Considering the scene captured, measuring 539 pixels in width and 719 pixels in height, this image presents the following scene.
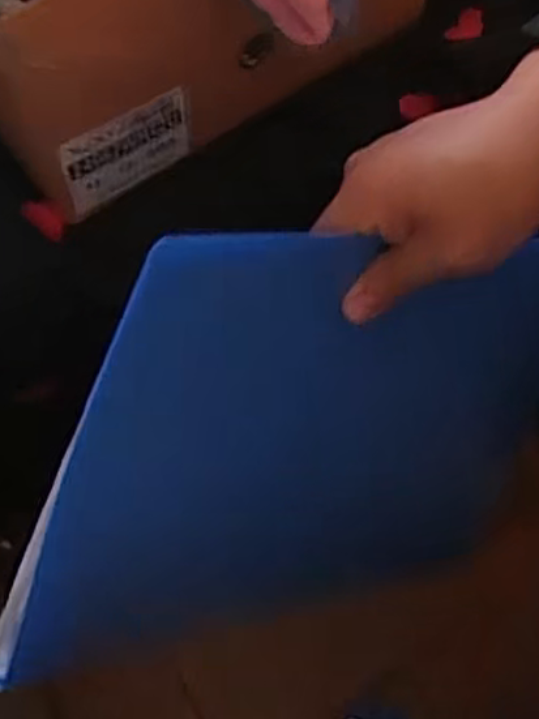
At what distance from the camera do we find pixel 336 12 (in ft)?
1.397

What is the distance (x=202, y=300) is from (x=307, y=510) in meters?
0.177

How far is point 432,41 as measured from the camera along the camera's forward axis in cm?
56.4

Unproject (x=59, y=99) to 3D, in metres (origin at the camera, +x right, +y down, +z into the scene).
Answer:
(-0.112, -0.138, 0.458)

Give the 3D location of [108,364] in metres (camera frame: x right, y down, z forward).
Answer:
(-0.061, 0.001, 0.339)

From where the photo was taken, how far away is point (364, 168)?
366 millimetres

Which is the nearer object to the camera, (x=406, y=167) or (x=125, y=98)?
(x=406, y=167)

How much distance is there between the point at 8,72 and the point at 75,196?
0.336 ft

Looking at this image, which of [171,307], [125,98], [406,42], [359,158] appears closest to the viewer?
[171,307]

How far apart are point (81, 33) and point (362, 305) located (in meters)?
0.203

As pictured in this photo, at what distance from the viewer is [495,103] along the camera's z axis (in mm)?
369

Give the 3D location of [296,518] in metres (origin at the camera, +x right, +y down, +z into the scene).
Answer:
(0.014, 0.082, 0.477)

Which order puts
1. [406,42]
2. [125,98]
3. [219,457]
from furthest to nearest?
1. [406,42]
2. [125,98]
3. [219,457]

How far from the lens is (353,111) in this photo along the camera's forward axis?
568mm

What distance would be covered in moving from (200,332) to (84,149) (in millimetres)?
181

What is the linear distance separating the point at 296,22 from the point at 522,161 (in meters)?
0.144

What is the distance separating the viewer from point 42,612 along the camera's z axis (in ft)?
1.337

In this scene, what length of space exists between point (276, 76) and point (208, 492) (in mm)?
259

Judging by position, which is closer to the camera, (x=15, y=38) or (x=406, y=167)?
(x=406, y=167)

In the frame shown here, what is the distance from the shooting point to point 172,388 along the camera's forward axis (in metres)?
0.370

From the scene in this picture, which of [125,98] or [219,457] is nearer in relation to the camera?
[219,457]

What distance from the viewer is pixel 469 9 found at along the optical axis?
56.8 cm

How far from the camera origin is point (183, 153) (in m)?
0.540
